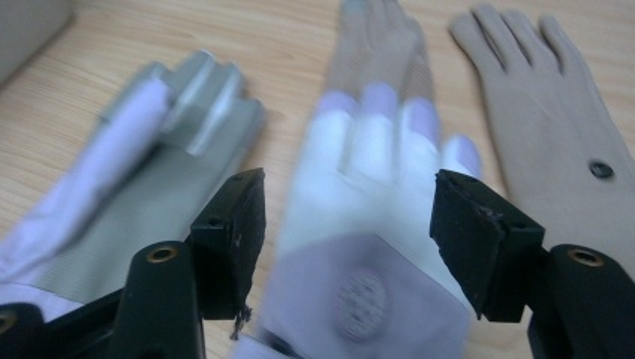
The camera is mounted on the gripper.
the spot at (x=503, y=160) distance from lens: 21.8 cm.
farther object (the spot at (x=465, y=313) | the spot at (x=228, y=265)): The spot at (x=465, y=313).
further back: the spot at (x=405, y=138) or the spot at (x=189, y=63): The spot at (x=189, y=63).
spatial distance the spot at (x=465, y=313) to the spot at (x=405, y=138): 9.7 cm.
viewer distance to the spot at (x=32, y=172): 23.3 cm.
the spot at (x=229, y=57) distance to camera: 28.4 cm.
